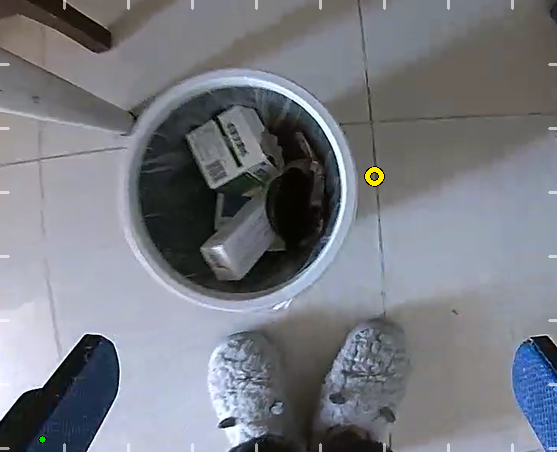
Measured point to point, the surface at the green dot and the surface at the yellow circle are 69.3 centimetres apart.
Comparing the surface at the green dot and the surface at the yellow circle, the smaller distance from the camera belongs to the surface at the green dot.
